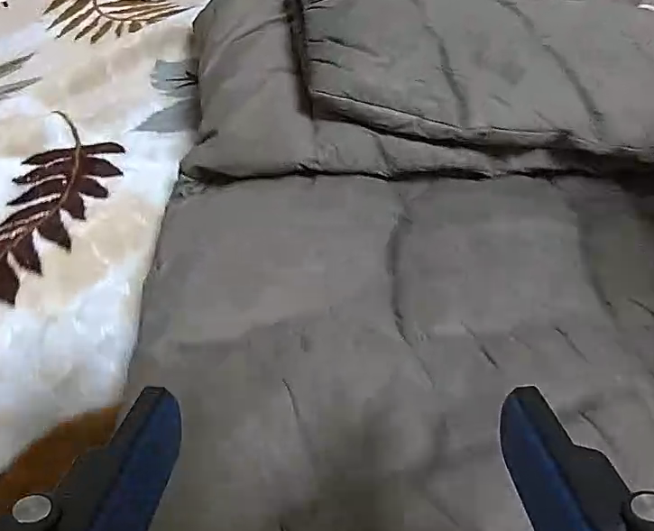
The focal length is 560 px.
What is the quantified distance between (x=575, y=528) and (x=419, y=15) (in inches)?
10.14

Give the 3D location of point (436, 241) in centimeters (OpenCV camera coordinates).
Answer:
(4.7, -1.0, 23.5)

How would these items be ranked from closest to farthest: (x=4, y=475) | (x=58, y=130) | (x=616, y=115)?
(x=4, y=475)
(x=616, y=115)
(x=58, y=130)

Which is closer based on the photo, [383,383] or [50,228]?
[383,383]

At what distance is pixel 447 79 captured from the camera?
246 millimetres

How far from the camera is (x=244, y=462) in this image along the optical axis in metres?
0.172

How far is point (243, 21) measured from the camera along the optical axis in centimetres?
29.6

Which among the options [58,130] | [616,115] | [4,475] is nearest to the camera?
[4,475]

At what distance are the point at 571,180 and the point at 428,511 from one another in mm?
195

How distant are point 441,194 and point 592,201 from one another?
0.287 feet

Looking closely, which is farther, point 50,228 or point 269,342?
point 50,228

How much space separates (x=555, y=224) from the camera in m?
0.252

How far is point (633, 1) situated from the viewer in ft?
1.360

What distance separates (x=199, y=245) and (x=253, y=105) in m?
0.076

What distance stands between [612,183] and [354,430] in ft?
0.677

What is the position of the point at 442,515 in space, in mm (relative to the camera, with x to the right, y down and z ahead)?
(37, 81, 164)

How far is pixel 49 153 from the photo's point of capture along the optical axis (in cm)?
28.8

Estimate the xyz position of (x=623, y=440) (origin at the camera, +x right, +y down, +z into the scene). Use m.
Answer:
(0.107, 0.064, 0.173)

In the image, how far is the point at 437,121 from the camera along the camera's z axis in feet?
0.779

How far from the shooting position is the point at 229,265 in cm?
21.9

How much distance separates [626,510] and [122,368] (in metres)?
0.203

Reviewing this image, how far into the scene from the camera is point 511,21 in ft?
0.923
